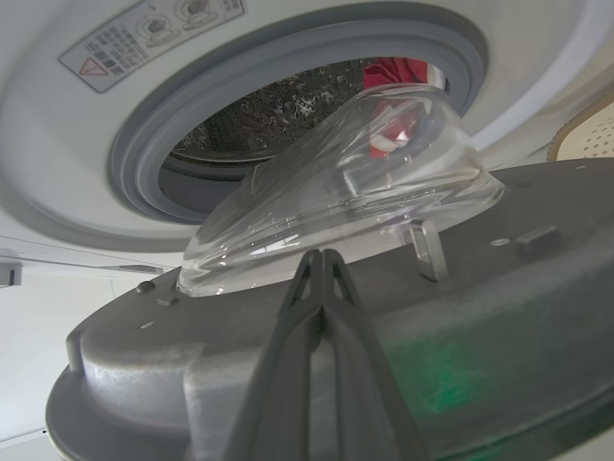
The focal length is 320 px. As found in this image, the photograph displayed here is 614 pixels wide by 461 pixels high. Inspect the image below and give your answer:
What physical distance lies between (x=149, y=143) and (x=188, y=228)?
194 mm

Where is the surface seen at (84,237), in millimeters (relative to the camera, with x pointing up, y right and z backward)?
(-6, -207, -295)

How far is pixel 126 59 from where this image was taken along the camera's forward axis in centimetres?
14.0

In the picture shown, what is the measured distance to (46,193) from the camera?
209 millimetres

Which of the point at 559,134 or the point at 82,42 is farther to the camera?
the point at 559,134

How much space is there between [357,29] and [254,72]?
2.11 inches

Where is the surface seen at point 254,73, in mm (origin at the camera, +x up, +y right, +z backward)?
(77, -26, -163)

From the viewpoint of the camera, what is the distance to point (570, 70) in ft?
0.77

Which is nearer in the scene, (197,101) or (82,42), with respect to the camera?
(82,42)

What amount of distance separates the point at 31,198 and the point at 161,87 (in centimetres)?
13.2

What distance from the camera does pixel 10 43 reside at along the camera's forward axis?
0.11 m

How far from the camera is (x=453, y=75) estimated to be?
0.22 m

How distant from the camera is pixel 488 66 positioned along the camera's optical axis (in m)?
0.22

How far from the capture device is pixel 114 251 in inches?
13.99

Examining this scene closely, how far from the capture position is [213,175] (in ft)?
1.32

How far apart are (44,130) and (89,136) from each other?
20mm
